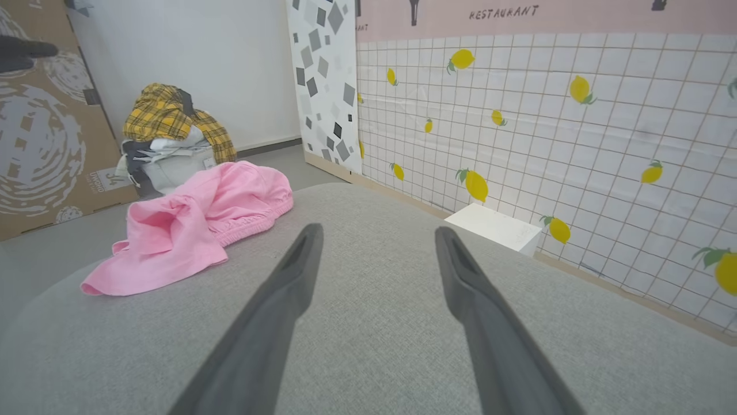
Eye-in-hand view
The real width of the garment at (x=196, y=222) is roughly ten centimetres.
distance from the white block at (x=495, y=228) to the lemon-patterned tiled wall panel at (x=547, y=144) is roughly twenty-five centimetres
